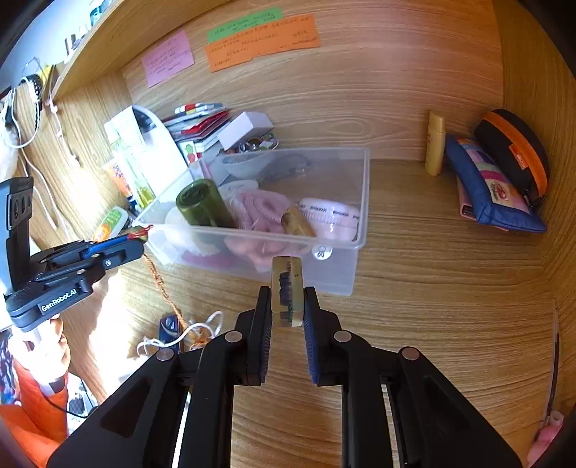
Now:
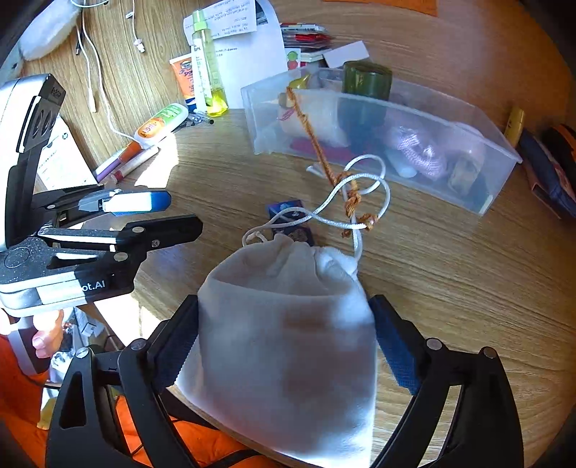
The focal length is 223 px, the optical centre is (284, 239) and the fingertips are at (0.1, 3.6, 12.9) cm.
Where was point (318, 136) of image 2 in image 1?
[193, 251]
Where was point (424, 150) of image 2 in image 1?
[262, 249]
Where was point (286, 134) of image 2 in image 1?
[177, 248]
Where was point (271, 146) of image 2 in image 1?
[171, 257]
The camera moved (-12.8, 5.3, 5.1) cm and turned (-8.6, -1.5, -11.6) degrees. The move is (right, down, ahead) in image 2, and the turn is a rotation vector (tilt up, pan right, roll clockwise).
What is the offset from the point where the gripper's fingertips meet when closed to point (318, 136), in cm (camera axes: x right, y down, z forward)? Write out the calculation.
Match in image 1: (193, 251)
Lens distortion: too large to triangulate
Depth ~ 18.6 cm
Right of the camera ~ 3.1 cm
Down from the camera ~ -9.3 cm
From the fingertips = (right, down, depth) - fingertips = (3.1, -9.3, 18.6) - (0.1, 3.6, 12.9) = (3.0, -12.9, 5.7) cm
Between the fingers? no
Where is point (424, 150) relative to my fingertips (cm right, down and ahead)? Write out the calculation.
Match in image 1: (262, 249)
Lens distortion: too large to triangulate
Depth ~ 14.2 cm
Right of the camera ~ 11.2 cm
Down from the camera ~ -7.1 cm
From the fingertips = (right, down, depth) - fingertips = (11.2, -7.1, 14.2) - (0.1, 3.6, 12.9) = (11.1, -10.7, 1.3) cm
Between the fingers? no
